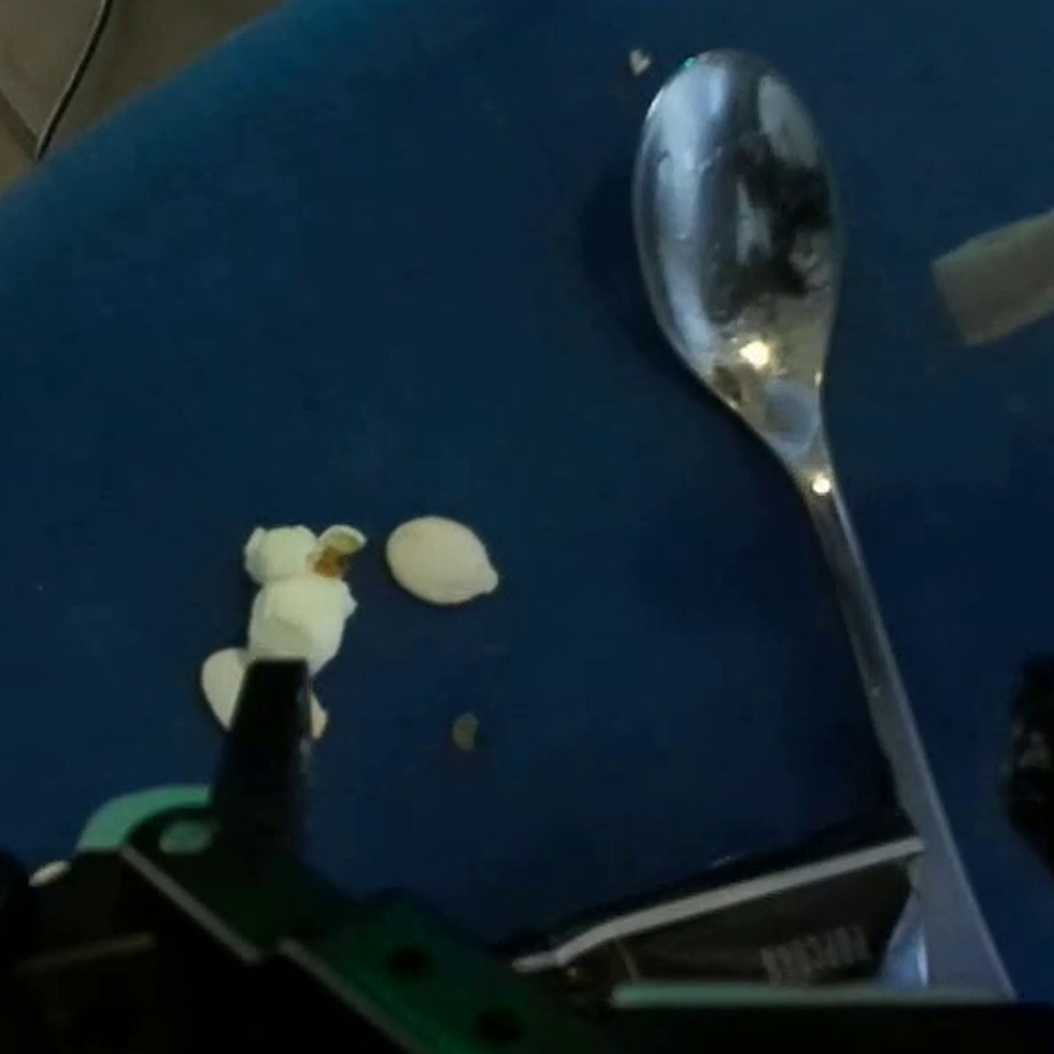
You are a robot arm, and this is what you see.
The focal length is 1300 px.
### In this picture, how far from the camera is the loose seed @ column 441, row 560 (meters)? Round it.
around 0.20 m

